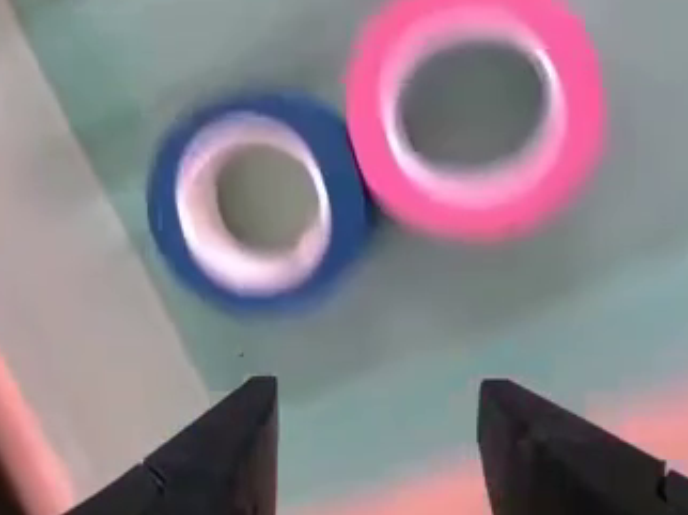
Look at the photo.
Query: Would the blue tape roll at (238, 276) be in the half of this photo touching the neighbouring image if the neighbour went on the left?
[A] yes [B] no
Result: [A] yes
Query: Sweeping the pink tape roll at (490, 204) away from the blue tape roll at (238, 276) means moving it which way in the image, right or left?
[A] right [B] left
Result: [A] right
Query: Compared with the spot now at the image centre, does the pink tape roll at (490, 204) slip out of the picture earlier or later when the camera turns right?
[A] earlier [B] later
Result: [B] later
